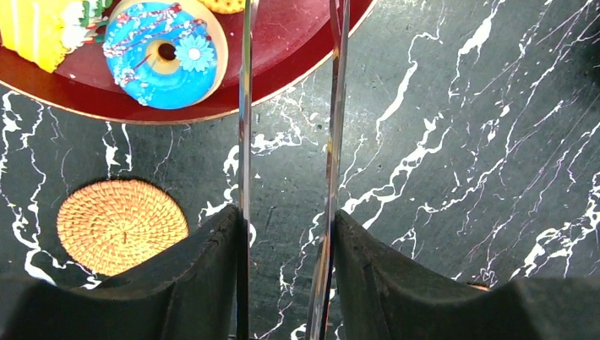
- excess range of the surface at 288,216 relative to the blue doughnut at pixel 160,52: 9.1 cm
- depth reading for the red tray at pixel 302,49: 23.5 cm
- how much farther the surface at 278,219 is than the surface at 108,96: 8.3 cm
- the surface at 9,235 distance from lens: 28.3 cm
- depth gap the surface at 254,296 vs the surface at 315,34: 12.0 cm
